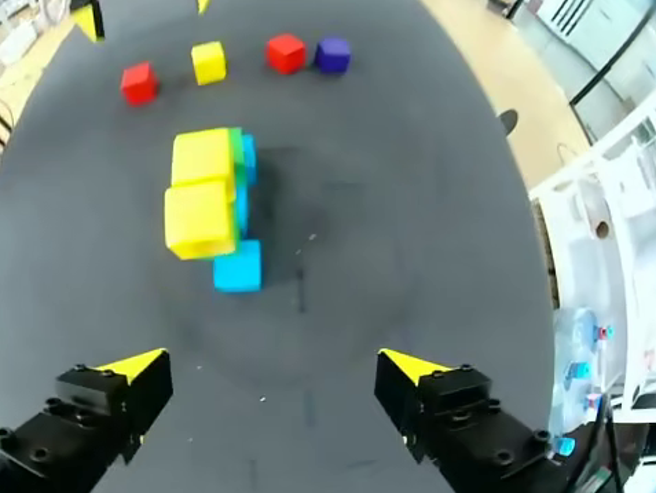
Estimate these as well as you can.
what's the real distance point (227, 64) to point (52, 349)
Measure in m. 0.343 m
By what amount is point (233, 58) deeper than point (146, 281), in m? 0.080 m
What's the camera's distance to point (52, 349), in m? 0.153 m
